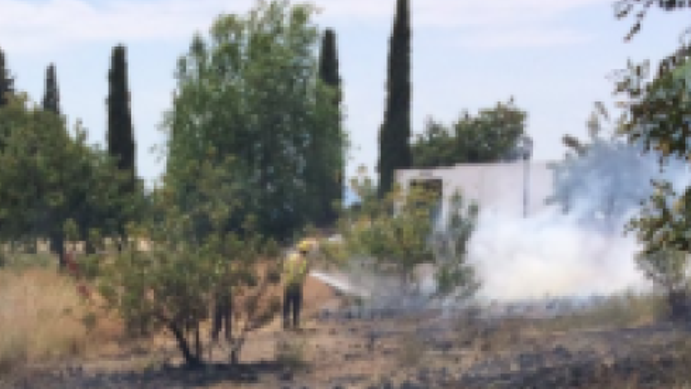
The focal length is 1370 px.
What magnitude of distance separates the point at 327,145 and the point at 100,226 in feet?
46.7

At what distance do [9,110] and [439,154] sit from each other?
89.5 ft

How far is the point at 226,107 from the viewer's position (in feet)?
156

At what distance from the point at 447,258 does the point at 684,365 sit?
1091 cm

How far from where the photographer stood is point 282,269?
73.6 feet

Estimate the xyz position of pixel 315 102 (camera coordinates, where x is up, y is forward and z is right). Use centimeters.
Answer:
(326, 4886, -110)

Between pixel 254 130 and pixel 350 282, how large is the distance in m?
17.0

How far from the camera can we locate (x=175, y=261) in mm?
20095

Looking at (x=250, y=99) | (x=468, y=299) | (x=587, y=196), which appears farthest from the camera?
(x=250, y=99)

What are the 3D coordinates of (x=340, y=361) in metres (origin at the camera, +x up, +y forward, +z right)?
(-2.49, 20.65, -0.09)

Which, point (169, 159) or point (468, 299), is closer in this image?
point (468, 299)

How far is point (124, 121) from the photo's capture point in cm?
5280

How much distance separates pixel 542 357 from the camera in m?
19.8

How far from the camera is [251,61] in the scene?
47996 millimetres

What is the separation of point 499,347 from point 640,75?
15.1 meters

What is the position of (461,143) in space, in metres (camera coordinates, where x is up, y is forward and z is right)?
(2.38, 64.97, 5.28)

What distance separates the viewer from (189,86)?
159 feet

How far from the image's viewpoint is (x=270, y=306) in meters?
21.6

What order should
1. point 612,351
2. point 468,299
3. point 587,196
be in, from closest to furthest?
point 612,351 → point 468,299 → point 587,196

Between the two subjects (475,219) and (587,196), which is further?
(587,196)

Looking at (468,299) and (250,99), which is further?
(250,99)

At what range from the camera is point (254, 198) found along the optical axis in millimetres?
45366

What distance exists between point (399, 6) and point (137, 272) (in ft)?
121
